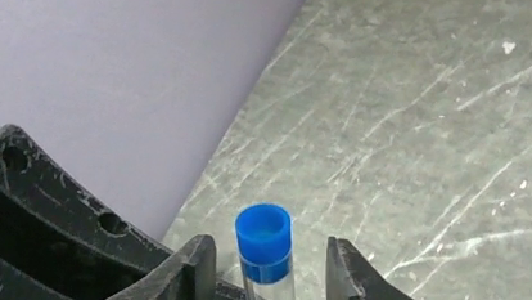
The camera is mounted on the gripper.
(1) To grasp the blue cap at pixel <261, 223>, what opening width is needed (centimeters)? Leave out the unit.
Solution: 1.2
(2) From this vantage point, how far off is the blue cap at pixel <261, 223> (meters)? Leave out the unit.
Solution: 0.126
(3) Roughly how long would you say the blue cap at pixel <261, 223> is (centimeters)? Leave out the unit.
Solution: 1.8
